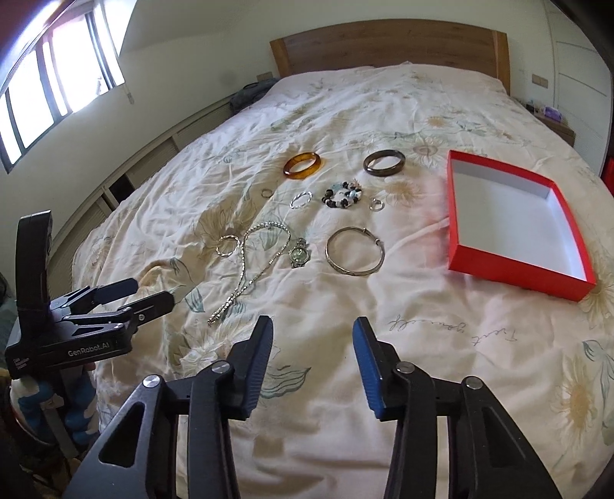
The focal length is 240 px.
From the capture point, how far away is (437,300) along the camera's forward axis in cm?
20.4

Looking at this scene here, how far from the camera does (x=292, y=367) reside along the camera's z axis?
185 millimetres

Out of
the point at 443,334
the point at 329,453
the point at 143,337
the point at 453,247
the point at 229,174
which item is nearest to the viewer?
the point at 329,453

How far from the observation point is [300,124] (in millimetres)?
636

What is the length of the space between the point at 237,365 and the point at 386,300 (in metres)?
0.175

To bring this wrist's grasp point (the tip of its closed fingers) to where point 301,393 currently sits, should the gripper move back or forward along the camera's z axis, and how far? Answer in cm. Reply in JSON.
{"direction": "forward", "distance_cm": 4.6}

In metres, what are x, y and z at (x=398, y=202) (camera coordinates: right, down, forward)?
(0.121, -0.084, 0.310)

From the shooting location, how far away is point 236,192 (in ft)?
1.329

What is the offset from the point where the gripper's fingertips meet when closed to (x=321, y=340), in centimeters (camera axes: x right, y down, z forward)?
(0.7, 3.2, 7.0)

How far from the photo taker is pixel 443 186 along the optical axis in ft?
1.021

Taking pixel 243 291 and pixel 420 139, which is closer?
pixel 243 291

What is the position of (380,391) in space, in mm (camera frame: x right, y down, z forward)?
(22, 43, 67)

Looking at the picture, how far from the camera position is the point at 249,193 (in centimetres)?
39.7

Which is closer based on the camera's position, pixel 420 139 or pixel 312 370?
pixel 312 370

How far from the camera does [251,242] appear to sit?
0.326 meters

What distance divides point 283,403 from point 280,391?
0.011m

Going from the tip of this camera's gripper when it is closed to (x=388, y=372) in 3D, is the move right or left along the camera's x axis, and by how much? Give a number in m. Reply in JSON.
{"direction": "right", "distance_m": 0.026}

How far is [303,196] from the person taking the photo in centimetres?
37.4

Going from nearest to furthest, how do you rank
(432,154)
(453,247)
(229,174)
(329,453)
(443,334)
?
1. (329,453)
2. (443,334)
3. (453,247)
4. (432,154)
5. (229,174)

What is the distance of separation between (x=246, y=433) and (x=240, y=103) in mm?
2168

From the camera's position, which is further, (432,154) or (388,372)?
(432,154)

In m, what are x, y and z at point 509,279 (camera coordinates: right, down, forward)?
(0.200, 0.018, 0.178)

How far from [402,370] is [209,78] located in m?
2.223

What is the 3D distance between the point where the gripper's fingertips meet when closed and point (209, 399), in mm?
79

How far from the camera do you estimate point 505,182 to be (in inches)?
10.70

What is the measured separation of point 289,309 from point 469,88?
55.03 inches

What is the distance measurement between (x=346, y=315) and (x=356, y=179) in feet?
0.802
